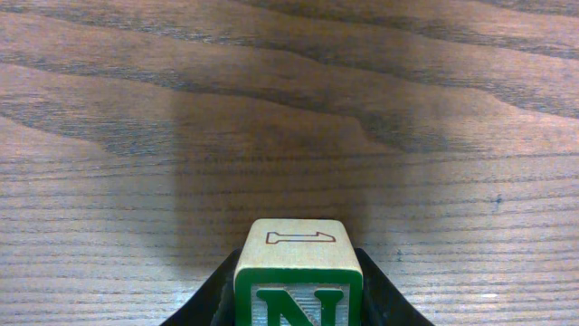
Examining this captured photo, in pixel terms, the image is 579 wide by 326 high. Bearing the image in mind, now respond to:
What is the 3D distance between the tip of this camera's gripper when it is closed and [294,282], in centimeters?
2.7

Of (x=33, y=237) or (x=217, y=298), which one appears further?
(x=33, y=237)

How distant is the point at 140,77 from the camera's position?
87 mm

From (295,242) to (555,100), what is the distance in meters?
0.096

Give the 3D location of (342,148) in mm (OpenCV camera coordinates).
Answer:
(16, -5, 94)

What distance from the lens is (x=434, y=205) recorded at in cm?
9.9

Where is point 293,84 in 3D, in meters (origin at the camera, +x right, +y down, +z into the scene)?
(0.001, -0.024, 0.090)

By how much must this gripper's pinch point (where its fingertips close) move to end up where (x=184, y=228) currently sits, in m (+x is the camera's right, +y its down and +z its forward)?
(-0.034, -0.012, 0.001)

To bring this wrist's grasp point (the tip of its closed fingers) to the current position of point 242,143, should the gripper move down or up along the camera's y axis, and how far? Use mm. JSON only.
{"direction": "up", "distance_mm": 40}

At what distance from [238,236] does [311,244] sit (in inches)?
1.13

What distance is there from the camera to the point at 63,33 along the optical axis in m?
0.084

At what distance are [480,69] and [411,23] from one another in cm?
2.7

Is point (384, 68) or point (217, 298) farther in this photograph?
point (384, 68)

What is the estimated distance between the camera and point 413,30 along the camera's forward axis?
3.48 inches

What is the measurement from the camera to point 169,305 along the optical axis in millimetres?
100

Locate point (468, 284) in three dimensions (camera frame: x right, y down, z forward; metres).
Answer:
(0.064, 0.044, 0.105)

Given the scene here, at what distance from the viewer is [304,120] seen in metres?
0.092

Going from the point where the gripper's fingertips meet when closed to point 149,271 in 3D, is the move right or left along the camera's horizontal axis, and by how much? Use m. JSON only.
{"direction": "left", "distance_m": 0.047}

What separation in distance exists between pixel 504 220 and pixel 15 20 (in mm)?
165

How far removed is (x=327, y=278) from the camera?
2.72 inches

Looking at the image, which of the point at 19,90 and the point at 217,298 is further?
the point at 19,90

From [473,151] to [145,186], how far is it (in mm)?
107

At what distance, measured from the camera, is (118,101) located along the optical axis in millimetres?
88

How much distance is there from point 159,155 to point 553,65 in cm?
12.8

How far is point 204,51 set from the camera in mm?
86
